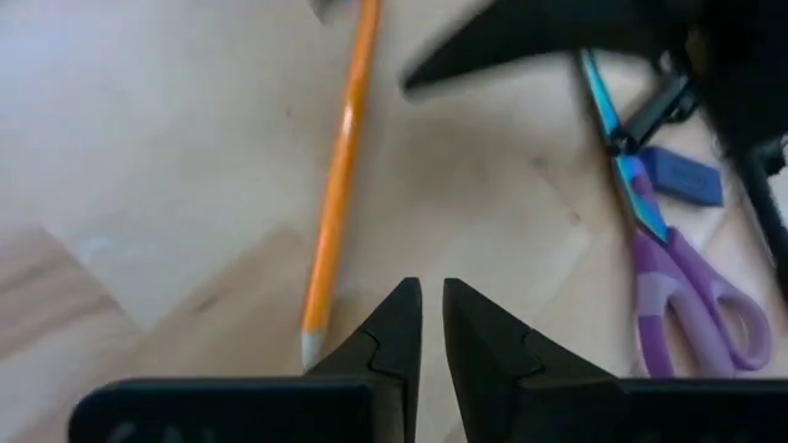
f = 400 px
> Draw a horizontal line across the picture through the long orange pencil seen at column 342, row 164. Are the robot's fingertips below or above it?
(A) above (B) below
(B)
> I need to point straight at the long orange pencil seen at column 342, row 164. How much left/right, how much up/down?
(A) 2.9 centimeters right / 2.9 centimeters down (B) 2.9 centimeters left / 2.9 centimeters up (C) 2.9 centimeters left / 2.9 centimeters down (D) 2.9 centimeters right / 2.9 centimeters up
(B)
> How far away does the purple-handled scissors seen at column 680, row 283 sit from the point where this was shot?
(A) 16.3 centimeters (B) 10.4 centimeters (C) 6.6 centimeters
(A)
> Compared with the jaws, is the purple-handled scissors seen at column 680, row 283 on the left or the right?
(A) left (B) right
(B)
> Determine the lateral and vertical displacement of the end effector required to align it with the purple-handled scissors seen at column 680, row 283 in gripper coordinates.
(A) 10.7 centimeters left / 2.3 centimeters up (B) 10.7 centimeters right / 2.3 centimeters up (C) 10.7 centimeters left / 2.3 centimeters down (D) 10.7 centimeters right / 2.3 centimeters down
(D)
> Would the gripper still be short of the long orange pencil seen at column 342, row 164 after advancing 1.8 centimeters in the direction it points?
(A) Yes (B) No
(A)
